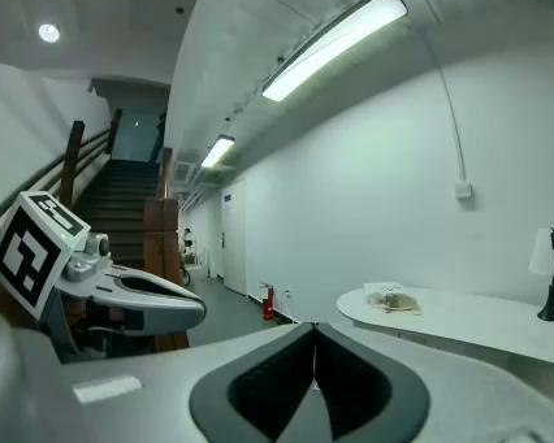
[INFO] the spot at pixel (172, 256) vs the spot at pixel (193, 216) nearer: the spot at pixel (172, 256)
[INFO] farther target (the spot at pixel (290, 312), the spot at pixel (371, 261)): the spot at pixel (290, 312)
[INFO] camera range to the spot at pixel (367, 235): 133 cm
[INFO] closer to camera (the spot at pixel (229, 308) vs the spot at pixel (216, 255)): the spot at pixel (229, 308)
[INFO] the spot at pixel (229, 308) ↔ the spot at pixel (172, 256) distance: 227 cm
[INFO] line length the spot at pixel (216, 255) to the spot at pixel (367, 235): 392 cm
